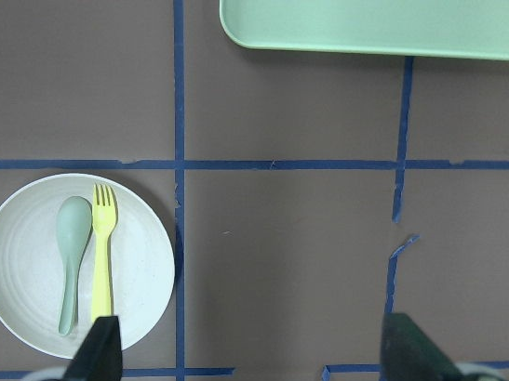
Input: Should the gripper move right or left so that it ends up farther from the grey-green spoon near (70, 261)?
Output: right
Input: Is the yellow fork near (101, 252) beyond a 14 centimetres straight-line reach from the fingertips of the gripper?
Output: yes
Input: Does a forward translation of 40 centimetres leave the gripper's fingertips short of the point level with the grey-green spoon near (70, 261)?
Output: no
